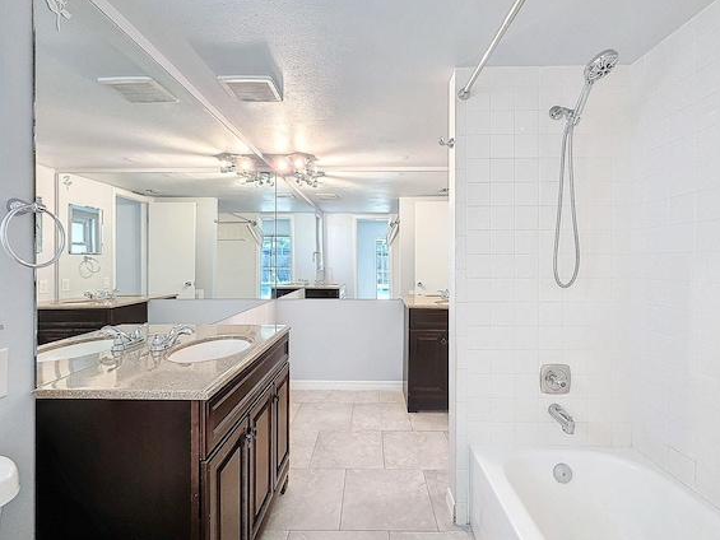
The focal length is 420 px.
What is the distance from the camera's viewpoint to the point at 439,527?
2088 mm

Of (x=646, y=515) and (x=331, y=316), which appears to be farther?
(x=331, y=316)

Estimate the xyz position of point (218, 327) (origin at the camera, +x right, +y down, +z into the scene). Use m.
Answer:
(-0.81, 0.33, 2.43)

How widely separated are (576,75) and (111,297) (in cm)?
242

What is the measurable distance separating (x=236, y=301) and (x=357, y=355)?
4.47 feet

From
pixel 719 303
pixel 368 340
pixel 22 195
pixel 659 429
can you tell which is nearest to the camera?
pixel 22 195

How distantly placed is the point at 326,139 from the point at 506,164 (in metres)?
1.63

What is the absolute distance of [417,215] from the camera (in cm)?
424

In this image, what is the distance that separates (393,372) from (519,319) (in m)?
2.24

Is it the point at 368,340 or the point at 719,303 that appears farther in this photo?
the point at 368,340

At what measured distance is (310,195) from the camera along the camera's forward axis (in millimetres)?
4253

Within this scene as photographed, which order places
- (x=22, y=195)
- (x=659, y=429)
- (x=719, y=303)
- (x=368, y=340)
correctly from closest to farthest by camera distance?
(x=22, y=195), (x=719, y=303), (x=659, y=429), (x=368, y=340)

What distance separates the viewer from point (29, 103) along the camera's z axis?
4.03 feet

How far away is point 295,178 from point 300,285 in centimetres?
106

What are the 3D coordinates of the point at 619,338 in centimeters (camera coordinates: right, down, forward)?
(130, 34, 208)

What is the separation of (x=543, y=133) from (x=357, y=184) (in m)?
2.39

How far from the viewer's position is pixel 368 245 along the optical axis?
4.41 meters

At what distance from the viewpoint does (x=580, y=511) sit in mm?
1899

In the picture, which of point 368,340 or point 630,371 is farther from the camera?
point 368,340

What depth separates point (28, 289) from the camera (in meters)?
1.26

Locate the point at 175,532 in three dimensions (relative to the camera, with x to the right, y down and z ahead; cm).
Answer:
(-58, 82, 135)

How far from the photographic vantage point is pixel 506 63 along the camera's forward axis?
2013mm

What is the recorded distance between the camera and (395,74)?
2147 mm
